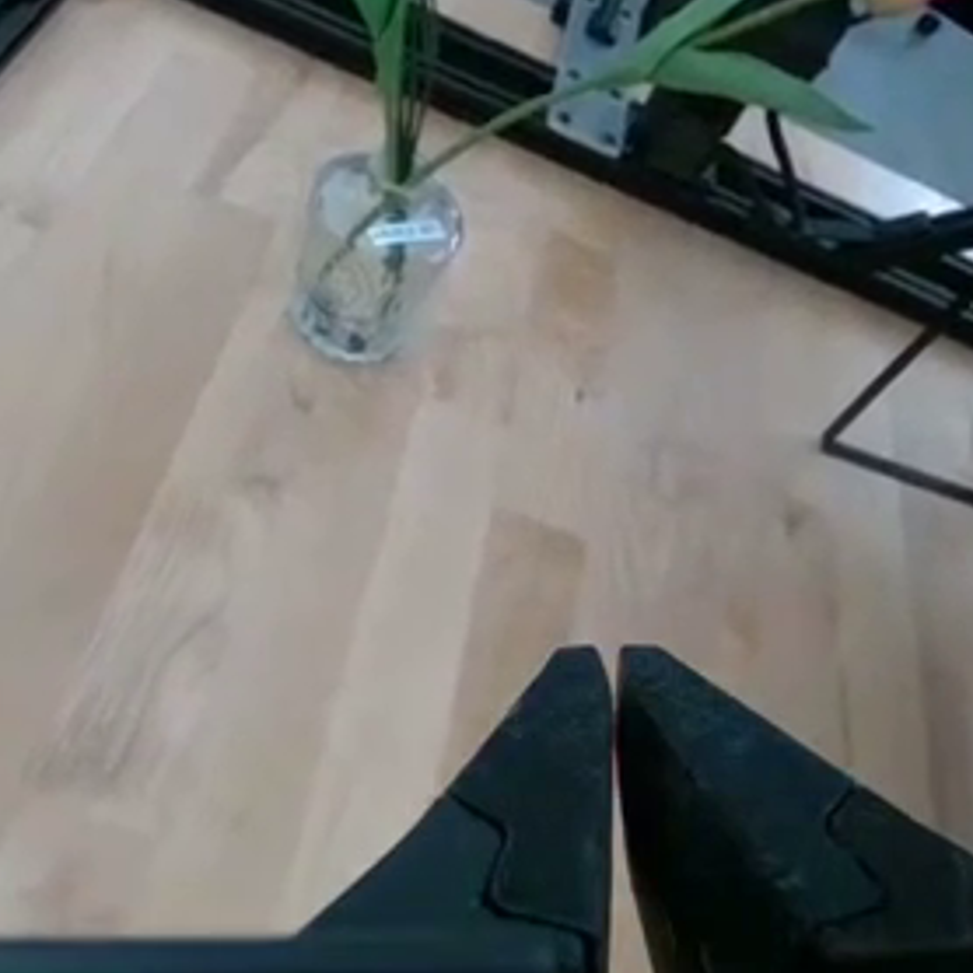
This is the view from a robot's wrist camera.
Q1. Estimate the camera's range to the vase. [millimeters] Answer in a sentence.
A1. Its depth is about 500 millimetres.

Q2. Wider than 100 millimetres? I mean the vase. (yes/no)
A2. no

